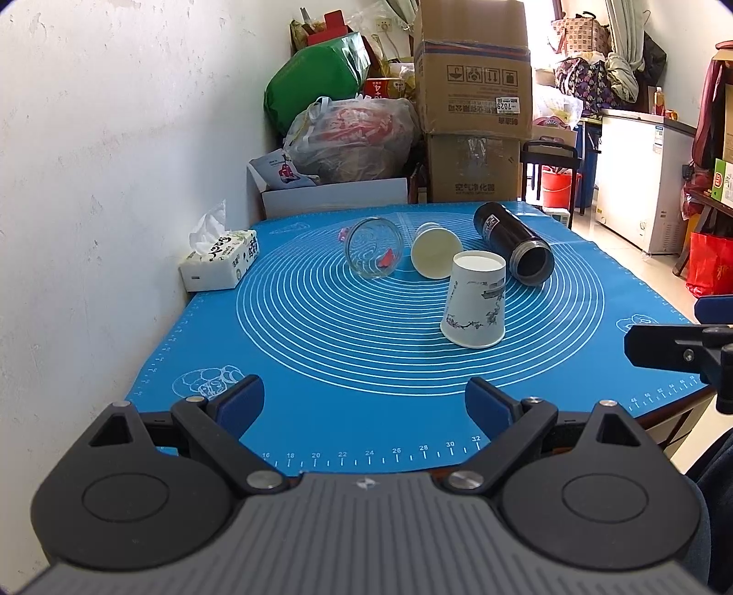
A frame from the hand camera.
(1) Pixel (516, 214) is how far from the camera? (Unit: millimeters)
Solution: ~698 millimetres
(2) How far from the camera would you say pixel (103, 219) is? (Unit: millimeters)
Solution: ~295 millimetres
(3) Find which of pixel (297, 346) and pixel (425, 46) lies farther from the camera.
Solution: pixel (425, 46)
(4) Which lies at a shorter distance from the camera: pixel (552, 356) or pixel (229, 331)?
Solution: pixel (552, 356)
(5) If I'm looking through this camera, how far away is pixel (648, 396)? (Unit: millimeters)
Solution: ~222 millimetres
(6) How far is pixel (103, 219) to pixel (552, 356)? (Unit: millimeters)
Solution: ~500 millimetres
